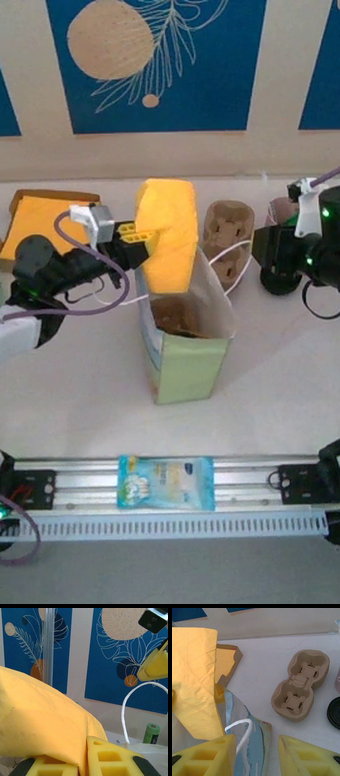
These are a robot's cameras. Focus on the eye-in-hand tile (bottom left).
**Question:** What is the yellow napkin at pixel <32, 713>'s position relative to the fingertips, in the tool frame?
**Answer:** 2.6 centimeters left / 3.2 centimeters up / 1.1 centimeters back

